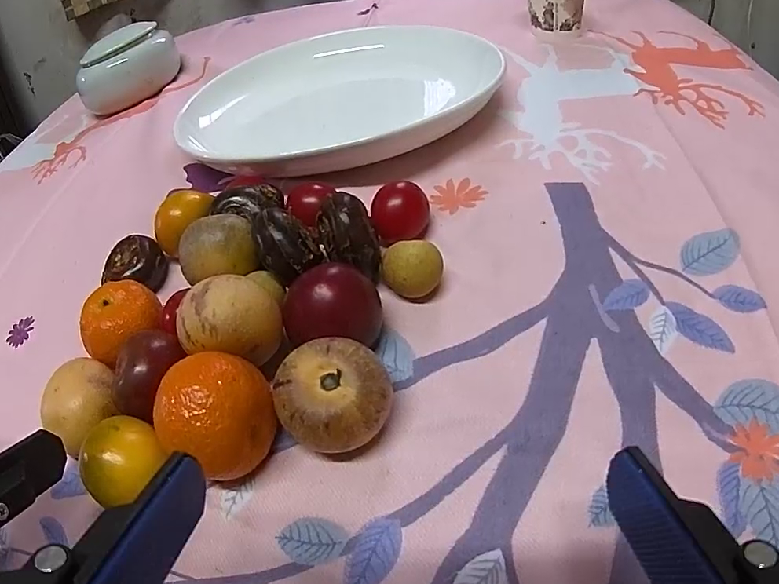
With two side-by-side cameras at this spot, which would have the smaller pixel offset between views: the white jar or the brownish round fruit at (334, 390)? Answer in JSON.

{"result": "the white jar"}

Measuring x from the photo's centre, increasing to the right, is the orange at (211, 407)'s horizontal error negative or positive? Answer in JSON.

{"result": "negative"}

In a photo editor, should I drag the orange at (211, 407) right or left to bring it horizontally closer to the brownish round fruit at (334, 390)? Answer in JSON.

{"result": "right"}

Which vertical rule-of-thirds line is the white jar nearer to: left or right? Answer in JSON.

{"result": "left"}

Suppose the brownish round fruit at (334, 390) and the white jar swapped positions. From the camera's view, which side of the white jar would the brownish round fruit at (334, 390) sit on, left or right? Answer in JSON.

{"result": "left"}

